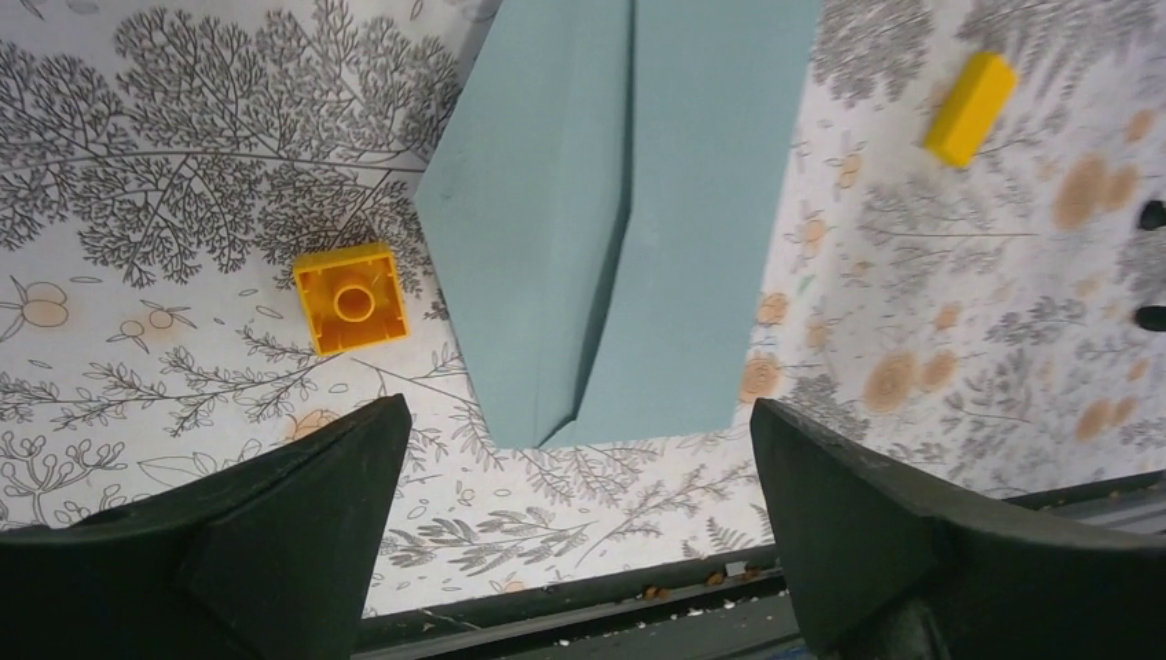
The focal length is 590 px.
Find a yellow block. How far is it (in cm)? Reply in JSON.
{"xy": [985, 83], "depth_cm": 28.8}
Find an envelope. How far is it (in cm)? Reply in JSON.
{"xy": [601, 189], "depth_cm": 24.4}
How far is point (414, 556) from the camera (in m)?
0.272
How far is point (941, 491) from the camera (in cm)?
8.7
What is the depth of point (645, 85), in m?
0.236
